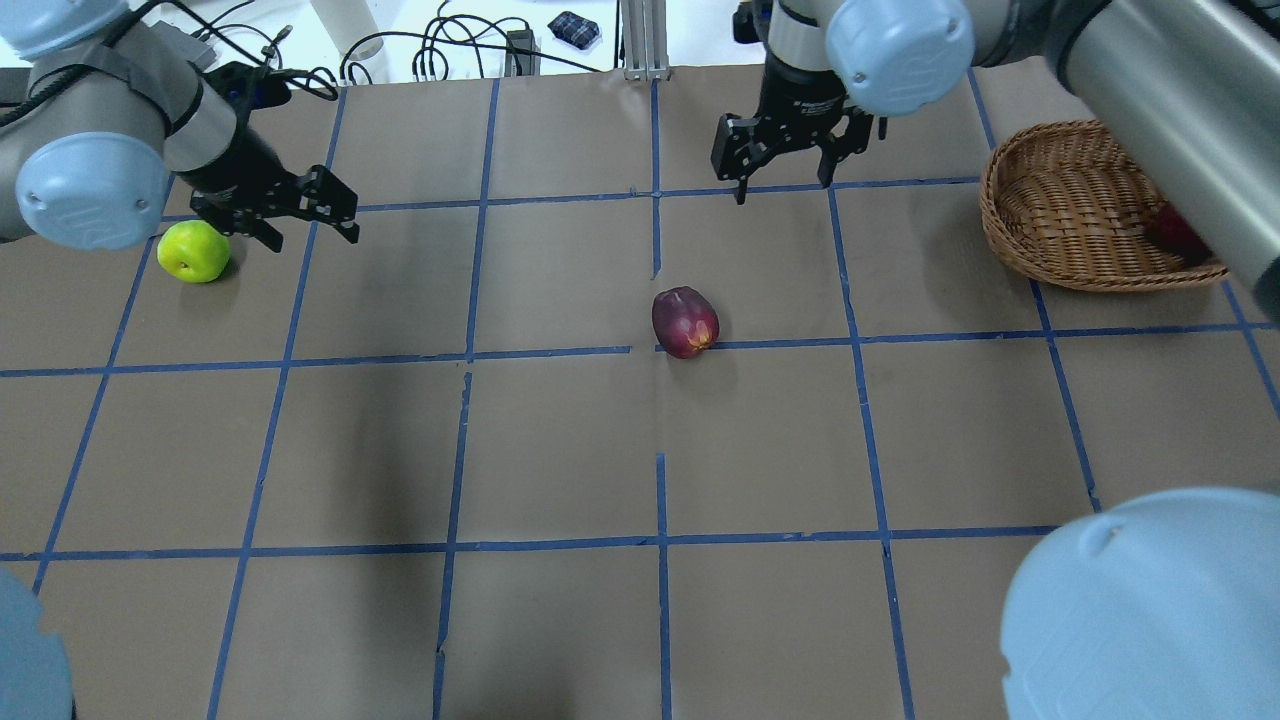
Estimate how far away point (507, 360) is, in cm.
89.1
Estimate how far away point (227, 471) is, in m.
0.849
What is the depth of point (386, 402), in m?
0.874
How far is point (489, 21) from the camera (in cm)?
123.9
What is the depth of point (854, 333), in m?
0.877
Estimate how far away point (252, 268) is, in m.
0.971
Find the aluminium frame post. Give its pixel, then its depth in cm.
(644, 42), 100.0 cm
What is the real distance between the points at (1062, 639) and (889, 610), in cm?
55.7
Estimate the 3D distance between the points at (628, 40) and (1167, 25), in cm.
75.8
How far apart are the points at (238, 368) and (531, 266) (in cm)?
39.9
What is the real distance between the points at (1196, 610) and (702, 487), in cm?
63.5
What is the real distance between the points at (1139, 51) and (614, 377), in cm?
61.6
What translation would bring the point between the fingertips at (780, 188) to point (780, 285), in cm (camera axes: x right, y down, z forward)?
3.7, 8.1, 18.6
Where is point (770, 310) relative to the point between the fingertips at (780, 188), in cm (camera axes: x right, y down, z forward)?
2.1, 11.5, 17.3
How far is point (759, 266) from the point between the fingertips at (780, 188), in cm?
21.1
